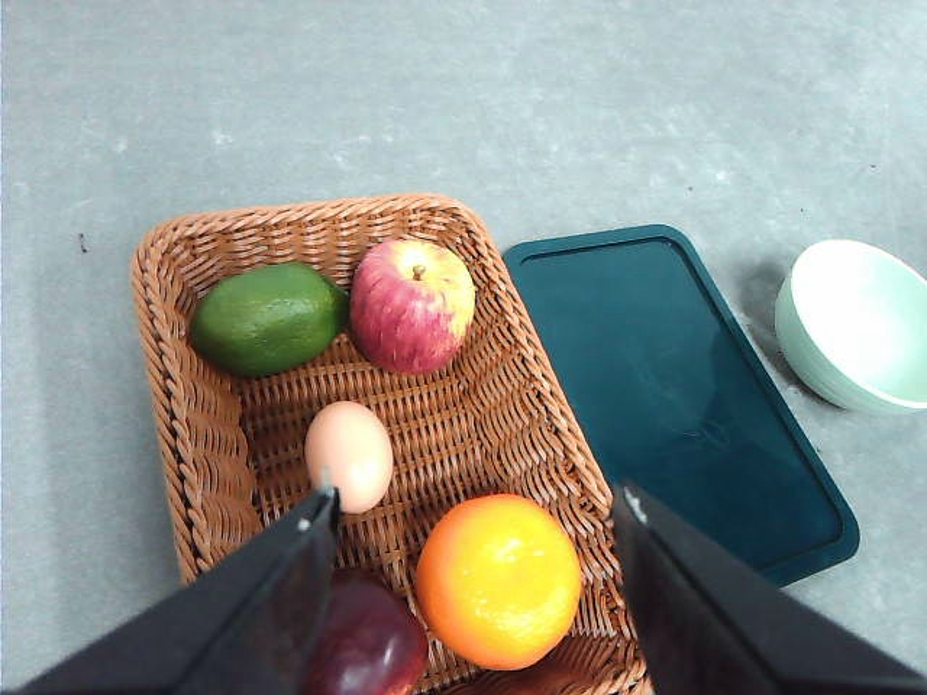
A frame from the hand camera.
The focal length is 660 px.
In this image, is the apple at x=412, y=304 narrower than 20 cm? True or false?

True.

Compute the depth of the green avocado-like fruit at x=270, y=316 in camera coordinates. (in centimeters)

34.3 cm.

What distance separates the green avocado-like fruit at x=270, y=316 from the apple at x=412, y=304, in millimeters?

74 mm.

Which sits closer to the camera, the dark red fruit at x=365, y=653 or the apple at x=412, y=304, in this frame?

The dark red fruit.

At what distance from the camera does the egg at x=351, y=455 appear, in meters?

0.327 m.

